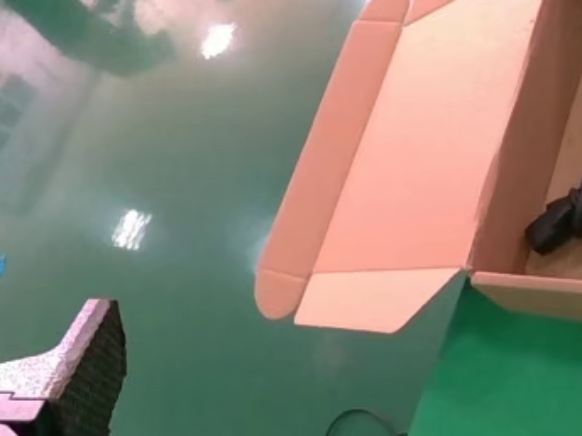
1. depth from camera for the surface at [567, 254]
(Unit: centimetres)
43.3
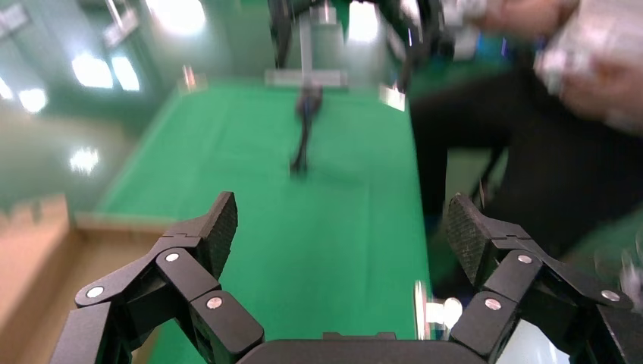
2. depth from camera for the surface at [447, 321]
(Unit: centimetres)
46.3
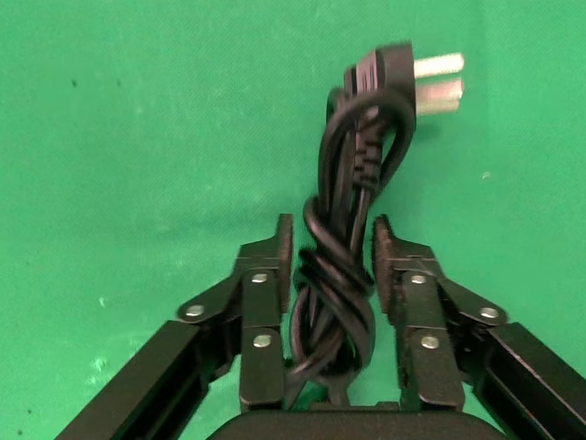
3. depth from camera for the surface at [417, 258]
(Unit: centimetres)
13.4
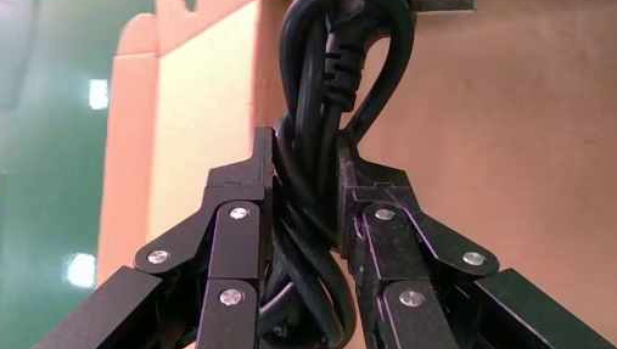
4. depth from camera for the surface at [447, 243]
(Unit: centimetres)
11.9
